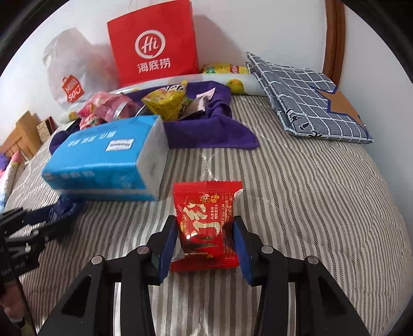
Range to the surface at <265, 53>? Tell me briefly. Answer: The surface at <265, 53> sits about 363mm away.
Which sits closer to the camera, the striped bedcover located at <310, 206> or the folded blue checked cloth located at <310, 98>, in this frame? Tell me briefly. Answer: That's the striped bedcover.
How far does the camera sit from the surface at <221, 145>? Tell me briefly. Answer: About 203mm from the camera.
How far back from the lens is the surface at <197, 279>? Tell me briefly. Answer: It's 104mm away.
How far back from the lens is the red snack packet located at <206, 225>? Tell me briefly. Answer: The camera is 100mm from the red snack packet located at <206, 225>.
